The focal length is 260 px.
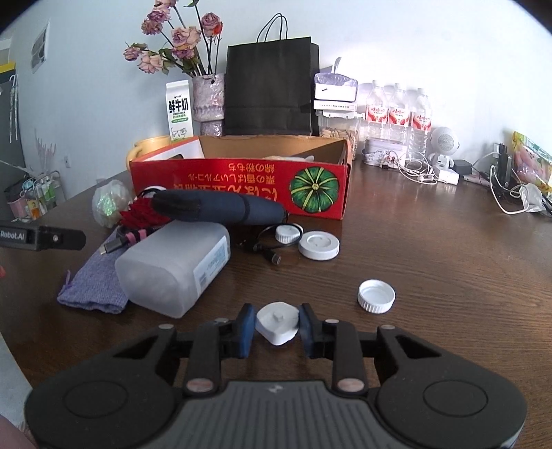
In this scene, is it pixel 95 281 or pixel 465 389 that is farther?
pixel 95 281

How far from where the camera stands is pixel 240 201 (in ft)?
0.76

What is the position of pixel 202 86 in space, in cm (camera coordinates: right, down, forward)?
(-21.7, -47.2, 61.8)

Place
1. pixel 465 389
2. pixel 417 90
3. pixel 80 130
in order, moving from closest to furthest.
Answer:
pixel 465 389, pixel 417 90, pixel 80 130

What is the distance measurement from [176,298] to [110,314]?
77mm

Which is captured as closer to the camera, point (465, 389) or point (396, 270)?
point (465, 389)

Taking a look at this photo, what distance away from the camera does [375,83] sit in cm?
54.3

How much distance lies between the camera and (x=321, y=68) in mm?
597

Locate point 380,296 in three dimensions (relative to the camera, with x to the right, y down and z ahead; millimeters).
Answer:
(81, 37, 187)

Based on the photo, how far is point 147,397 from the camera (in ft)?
0.15

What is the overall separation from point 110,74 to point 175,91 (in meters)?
0.62

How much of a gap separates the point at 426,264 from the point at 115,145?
52.59 inches

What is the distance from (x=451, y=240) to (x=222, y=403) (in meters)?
0.33

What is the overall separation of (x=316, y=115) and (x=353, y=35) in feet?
0.95

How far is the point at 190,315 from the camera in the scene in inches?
7.25

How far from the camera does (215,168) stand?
31.3cm

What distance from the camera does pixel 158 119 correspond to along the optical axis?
0.86m

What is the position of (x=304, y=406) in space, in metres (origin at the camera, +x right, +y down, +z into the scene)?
(0.006, 0.035, 0.049)

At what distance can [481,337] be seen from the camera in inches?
5.92

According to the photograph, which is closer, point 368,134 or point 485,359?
point 485,359

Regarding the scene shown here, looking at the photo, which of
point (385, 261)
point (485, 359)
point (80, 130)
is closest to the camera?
point (485, 359)

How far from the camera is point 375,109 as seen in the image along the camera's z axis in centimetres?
57.2

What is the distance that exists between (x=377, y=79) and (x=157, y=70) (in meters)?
0.63
